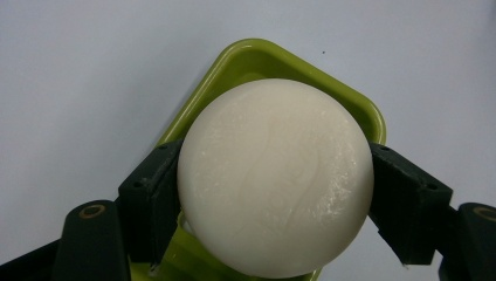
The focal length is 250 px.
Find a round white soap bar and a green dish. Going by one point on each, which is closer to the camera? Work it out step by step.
Round white soap bar: pixel (276, 172), depth ≈ 7.4 cm
Green dish: pixel (254, 60), depth ≈ 14.2 cm
Compare the depths: 7.4 < 14.2
Answer: round white soap bar
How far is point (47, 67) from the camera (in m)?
0.164
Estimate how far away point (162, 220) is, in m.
0.072
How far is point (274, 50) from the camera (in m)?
0.135
